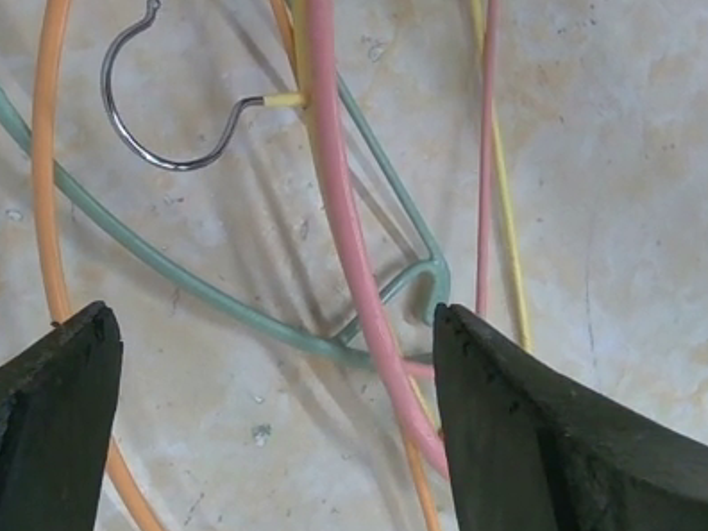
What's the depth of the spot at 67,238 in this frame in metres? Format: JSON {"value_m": 0.284}
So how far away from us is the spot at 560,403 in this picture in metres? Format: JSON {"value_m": 0.100}
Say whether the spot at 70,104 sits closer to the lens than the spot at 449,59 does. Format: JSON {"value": true}
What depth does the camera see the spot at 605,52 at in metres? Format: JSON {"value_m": 0.392}
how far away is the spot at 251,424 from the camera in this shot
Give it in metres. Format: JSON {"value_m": 0.313}
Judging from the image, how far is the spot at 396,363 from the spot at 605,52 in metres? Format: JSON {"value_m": 0.207}
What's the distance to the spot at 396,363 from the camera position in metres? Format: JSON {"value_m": 0.288}
